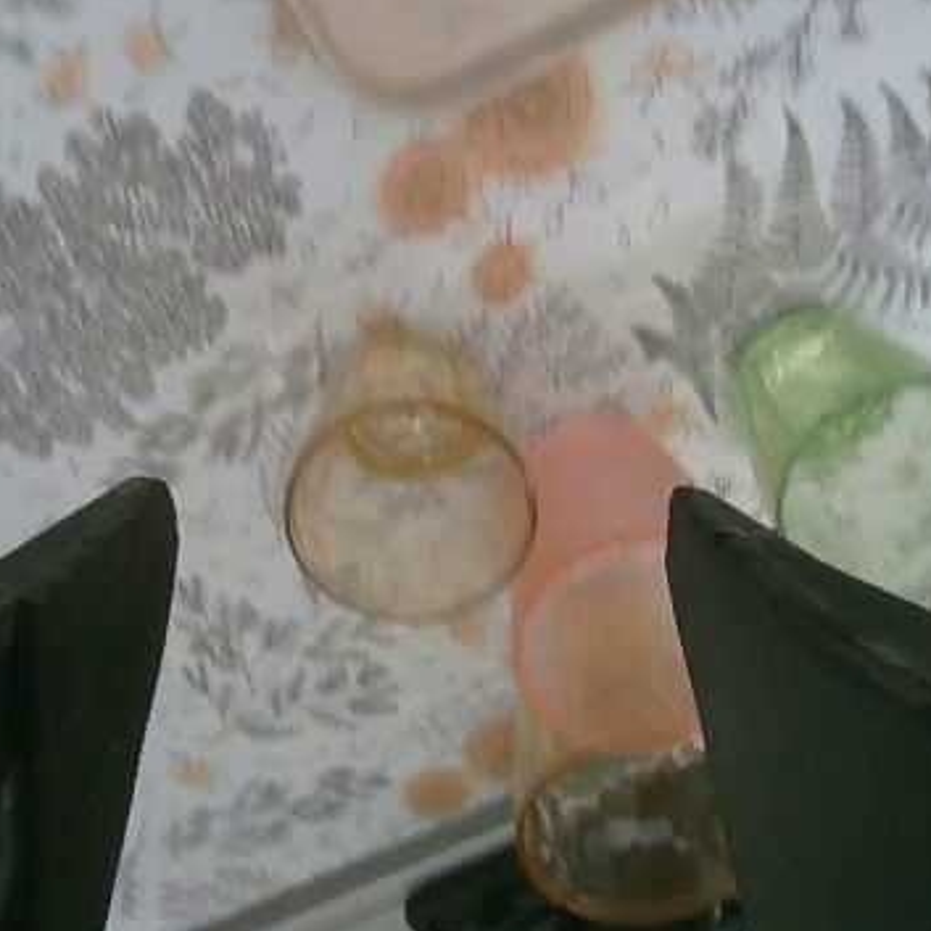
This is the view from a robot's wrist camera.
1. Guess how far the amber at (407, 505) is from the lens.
about 32.9cm
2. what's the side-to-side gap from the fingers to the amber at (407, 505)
left 0.3cm
